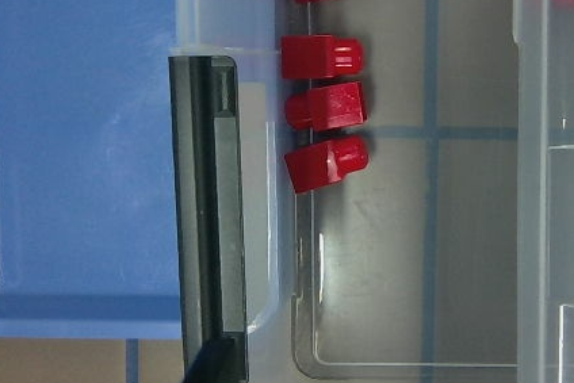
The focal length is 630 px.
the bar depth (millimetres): 442
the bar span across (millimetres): 30
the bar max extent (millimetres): 58
